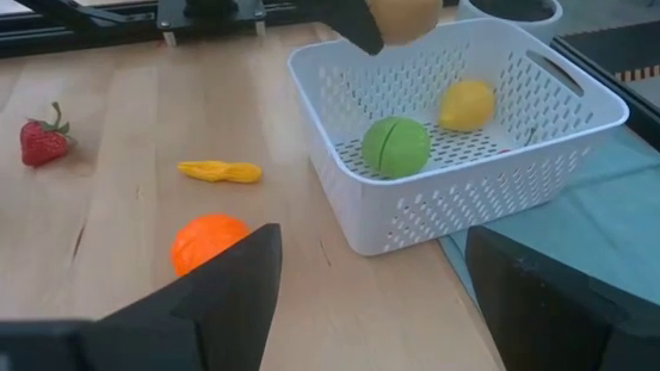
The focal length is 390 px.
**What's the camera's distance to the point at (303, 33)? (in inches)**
19.2

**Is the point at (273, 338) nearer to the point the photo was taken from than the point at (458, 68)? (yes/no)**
yes

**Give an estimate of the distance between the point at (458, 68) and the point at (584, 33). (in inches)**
96.3

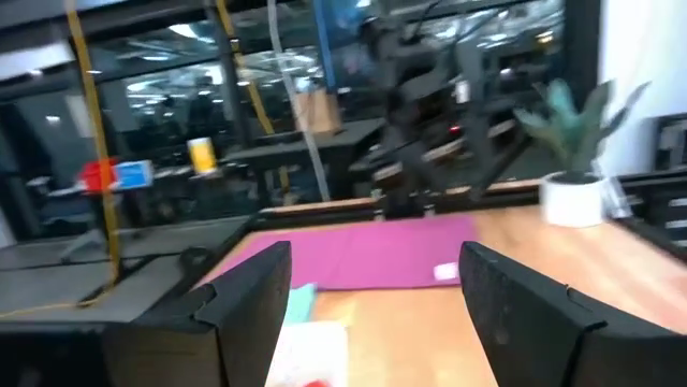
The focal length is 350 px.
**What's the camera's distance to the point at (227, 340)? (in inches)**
2.4

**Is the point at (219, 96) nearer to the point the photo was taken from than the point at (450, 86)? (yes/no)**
no

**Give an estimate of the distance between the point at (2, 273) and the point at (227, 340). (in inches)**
186.6

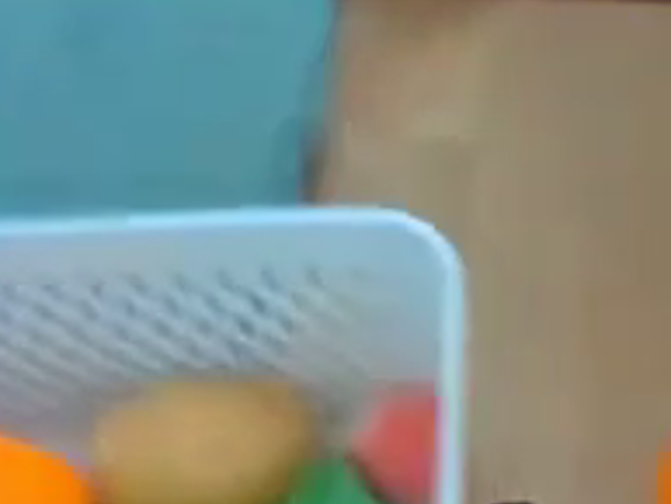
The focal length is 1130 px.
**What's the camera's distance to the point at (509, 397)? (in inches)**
13.2

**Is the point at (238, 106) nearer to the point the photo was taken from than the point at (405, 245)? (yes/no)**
no

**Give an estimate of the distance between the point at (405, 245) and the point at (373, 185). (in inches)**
5.1

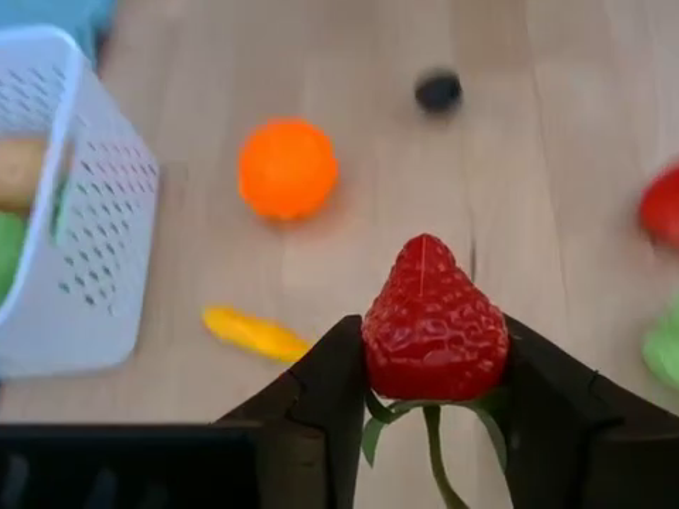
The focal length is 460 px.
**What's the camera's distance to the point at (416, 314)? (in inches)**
3.2

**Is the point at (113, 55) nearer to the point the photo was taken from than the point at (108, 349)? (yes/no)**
no

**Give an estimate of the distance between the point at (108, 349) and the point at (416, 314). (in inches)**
7.4

